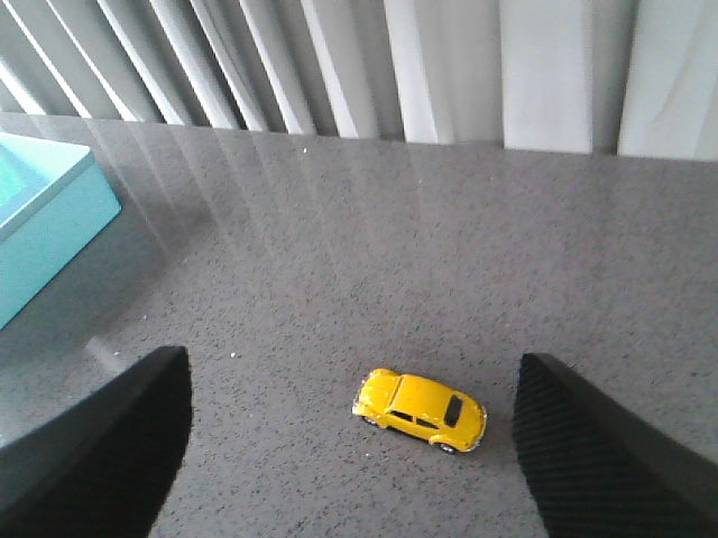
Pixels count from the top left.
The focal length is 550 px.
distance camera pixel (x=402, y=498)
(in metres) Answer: 0.437 metres
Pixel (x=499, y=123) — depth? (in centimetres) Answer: 70.6 centimetres
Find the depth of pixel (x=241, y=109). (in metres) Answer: 0.854 metres
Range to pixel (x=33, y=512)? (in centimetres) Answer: 6.1 centimetres
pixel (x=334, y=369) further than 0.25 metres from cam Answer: yes
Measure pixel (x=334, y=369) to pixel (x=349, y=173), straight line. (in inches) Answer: 12.0 inches
